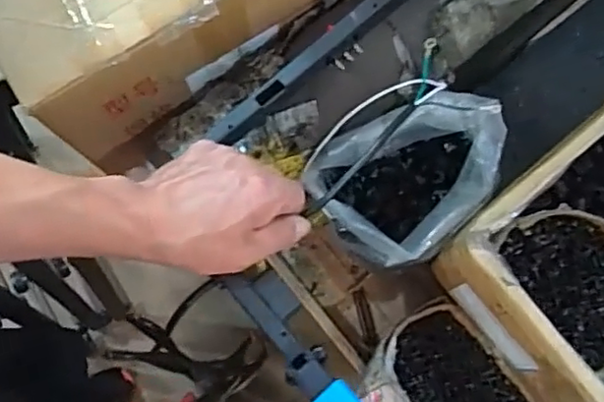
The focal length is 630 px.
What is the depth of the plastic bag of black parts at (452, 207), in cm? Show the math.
Endpoints: (310, 197), (501, 105)
True size: about 20.8 cm
Size in pixels = sqrt((501 - 310)^2 + (197 - 105)^2) = 212 px
Distance from the camera = focal length * true size / size in pixels = 630 * 20.8 / 212 = 61.8 cm
